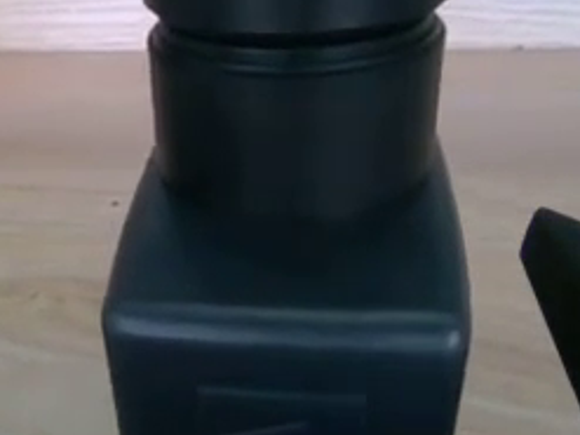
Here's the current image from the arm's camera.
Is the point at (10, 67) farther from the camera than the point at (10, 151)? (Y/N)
Y

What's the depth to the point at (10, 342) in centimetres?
20.3 cm

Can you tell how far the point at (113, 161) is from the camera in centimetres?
29.3 cm

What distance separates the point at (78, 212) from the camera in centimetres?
26.0 cm

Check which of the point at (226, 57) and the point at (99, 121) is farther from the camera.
the point at (99, 121)

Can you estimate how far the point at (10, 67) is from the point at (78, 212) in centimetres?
16.3 cm

